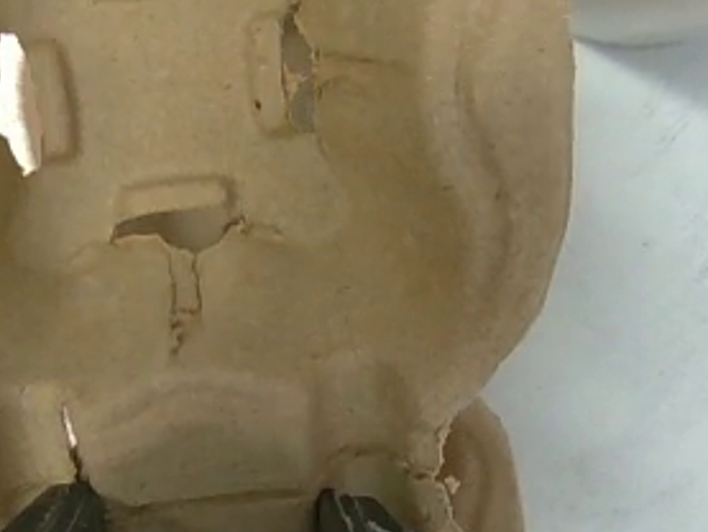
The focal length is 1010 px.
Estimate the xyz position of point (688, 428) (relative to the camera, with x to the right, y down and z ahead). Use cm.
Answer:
(10.3, 5.1, 32.5)

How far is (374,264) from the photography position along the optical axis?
15.2 cm

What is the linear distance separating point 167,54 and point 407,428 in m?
0.069

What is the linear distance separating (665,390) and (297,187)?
0.642 feet

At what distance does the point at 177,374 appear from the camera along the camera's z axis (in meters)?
0.137

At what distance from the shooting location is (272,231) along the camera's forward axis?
164mm

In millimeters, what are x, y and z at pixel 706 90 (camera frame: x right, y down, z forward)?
(100, -50, 309)

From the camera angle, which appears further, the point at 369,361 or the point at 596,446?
the point at 596,446

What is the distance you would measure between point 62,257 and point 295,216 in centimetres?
3.9

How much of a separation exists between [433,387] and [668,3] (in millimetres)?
136

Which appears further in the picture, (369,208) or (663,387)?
(663,387)

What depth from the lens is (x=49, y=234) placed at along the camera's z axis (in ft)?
0.526

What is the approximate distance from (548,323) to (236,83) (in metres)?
0.180

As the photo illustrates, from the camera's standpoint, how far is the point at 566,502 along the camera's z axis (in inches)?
12.81

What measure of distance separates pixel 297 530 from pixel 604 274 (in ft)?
0.641

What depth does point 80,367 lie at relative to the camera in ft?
0.479

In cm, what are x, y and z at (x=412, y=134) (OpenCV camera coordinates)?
(0.7, -1.7, 13.5)

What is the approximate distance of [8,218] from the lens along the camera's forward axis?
15.8 cm

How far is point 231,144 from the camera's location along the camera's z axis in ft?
0.533

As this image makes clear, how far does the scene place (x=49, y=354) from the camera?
0.147 metres
